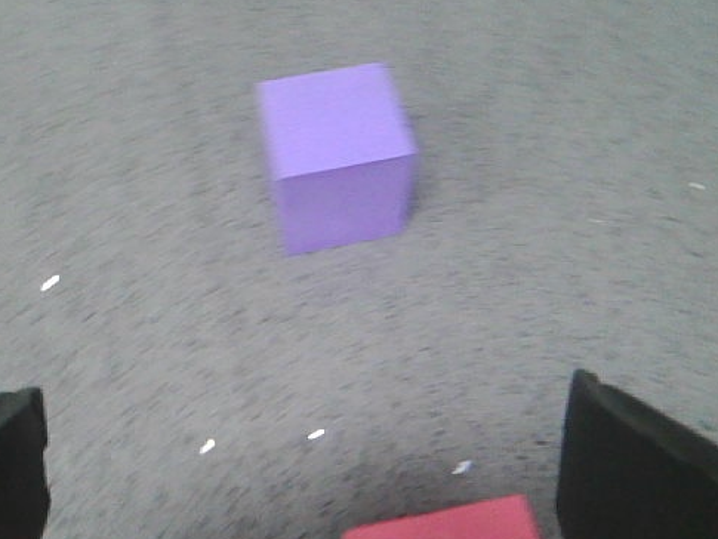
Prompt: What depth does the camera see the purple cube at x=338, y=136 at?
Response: 32.1 centimeters.

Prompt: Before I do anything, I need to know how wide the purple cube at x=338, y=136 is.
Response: 6.3 centimeters.

